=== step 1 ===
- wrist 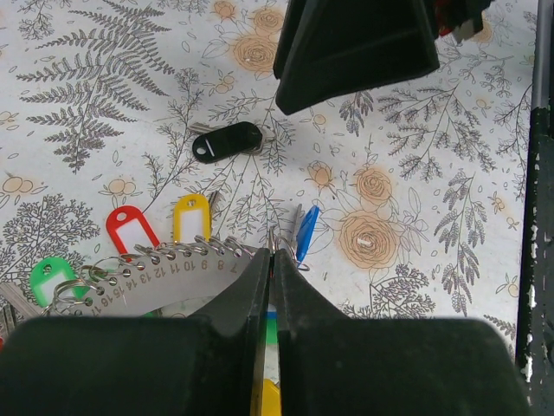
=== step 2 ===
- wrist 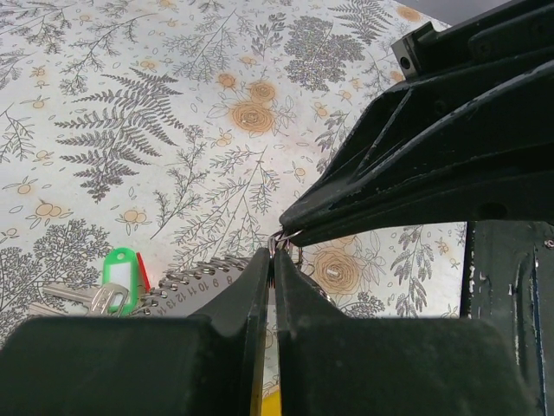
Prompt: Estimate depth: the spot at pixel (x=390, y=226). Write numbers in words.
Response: thirteen centimetres

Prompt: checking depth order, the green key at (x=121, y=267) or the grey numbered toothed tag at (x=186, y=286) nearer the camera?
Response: the grey numbered toothed tag

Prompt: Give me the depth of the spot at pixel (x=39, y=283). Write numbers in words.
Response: twenty-two centimetres

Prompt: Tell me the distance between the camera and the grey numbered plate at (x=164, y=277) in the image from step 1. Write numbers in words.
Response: sixteen centimetres

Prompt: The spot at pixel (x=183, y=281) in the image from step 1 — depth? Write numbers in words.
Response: sixteen centimetres

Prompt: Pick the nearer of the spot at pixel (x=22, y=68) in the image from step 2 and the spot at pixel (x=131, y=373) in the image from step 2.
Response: the spot at pixel (x=131, y=373) in the image from step 2

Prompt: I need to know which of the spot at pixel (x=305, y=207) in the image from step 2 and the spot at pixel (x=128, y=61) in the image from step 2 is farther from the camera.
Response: the spot at pixel (x=128, y=61) in the image from step 2

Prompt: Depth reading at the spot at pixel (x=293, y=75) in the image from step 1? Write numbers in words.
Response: sixteen centimetres

